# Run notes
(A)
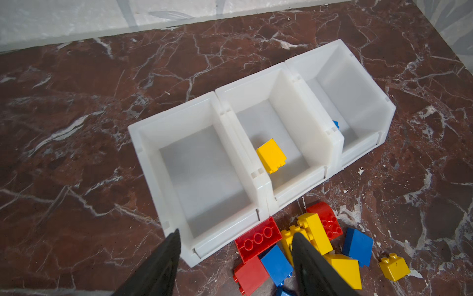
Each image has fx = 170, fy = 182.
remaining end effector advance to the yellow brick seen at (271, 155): 17 centimeters
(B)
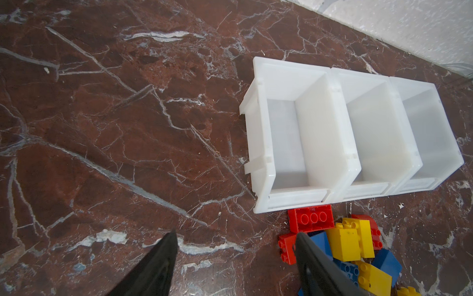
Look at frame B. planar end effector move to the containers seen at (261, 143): 3 centimeters to the right / 0 centimeters up
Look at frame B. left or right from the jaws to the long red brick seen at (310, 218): right
